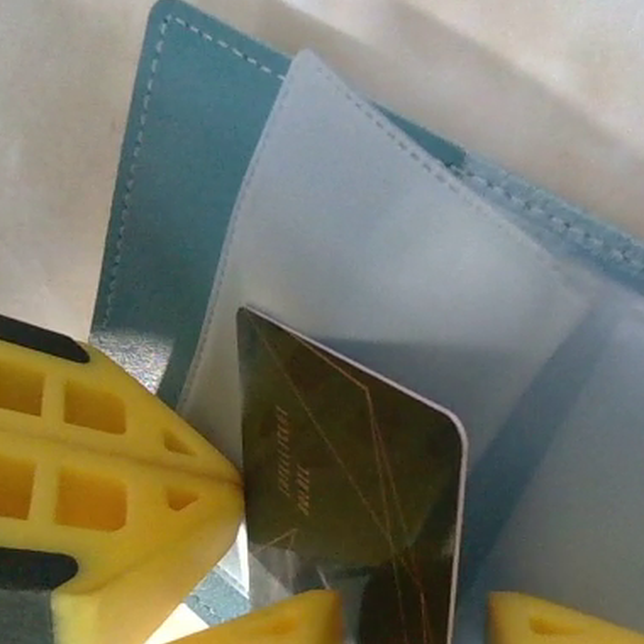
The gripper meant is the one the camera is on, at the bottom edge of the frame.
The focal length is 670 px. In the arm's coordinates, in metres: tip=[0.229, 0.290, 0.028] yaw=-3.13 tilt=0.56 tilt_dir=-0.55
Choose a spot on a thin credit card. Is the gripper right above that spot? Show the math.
Thin credit card: pixel (355, 463)
Spot straight below the gripper: (414, 625)
Offset right in the image ≈ -0.011 m
Offset up in the image ≈ 0.021 m
Image right, in the arm's axes = (cos(yaw), sin(yaw)) = (cos(-3.13), sin(-3.13)) = (-1.000, -0.012)
Image up, in the arm's axes = (-sin(yaw), cos(yaw)) = (0.012, -1.000)
Move = offset right · image right + offset up · image up = -0.011 · (-1.000, -0.012) + 0.021 · (0.012, -1.000) = (0.011, -0.021) m
Target = tip + move = (0.229, 0.290) + (0.011, -0.021) = (0.240, 0.269) m
Length of the move = √(0.011² + (-0.021)²) = 0.024 m
Lined up (within 0.02 m)? 0.024 ≥ 0.02, so no
